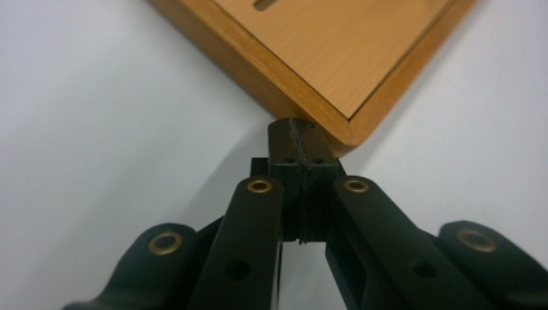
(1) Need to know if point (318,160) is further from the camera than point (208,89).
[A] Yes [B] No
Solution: B
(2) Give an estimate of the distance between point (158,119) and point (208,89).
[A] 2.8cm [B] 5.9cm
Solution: A
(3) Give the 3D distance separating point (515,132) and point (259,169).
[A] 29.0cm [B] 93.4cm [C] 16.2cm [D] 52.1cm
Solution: C
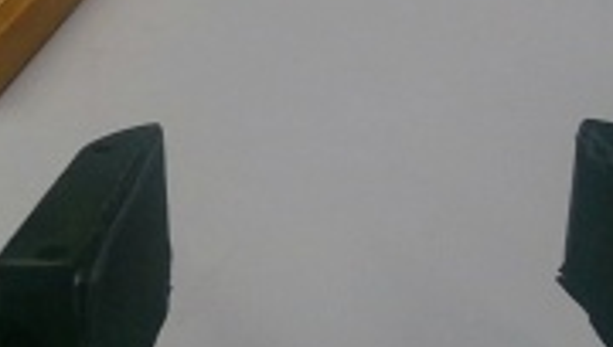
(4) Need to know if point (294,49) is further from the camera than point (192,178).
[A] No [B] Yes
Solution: B
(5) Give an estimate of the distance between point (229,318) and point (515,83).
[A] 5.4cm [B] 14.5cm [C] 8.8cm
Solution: B
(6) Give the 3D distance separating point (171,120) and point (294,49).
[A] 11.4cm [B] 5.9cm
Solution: B
